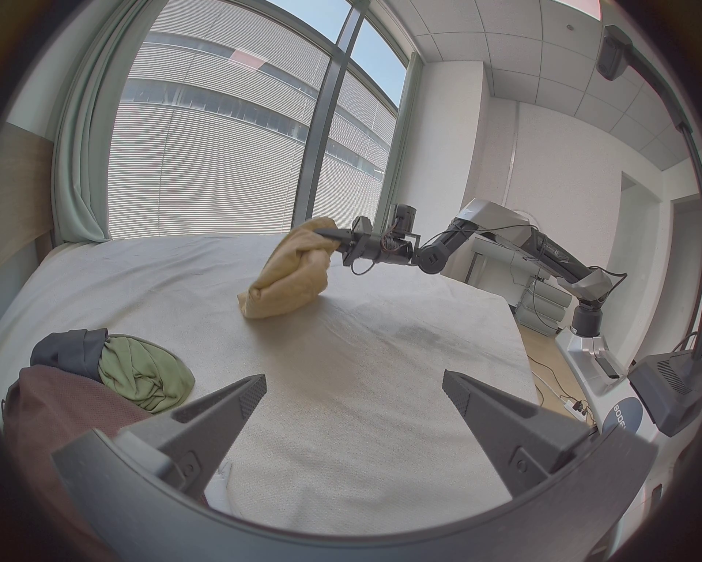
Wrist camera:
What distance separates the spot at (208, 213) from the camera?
94.0 cm

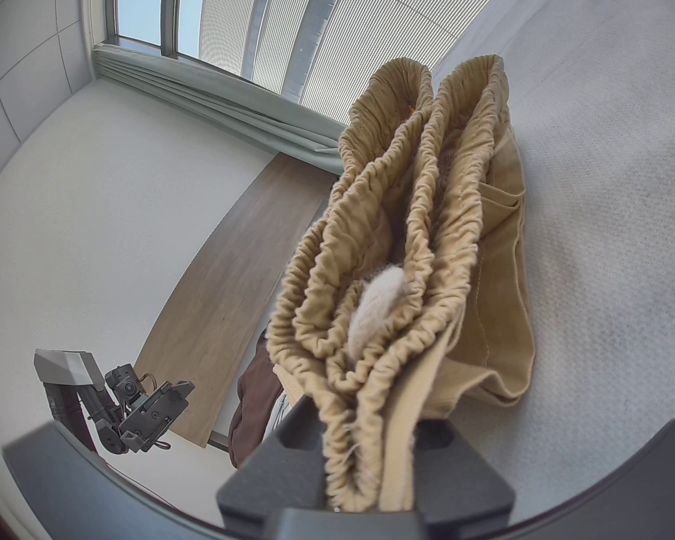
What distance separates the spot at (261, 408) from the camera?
37.5 cm

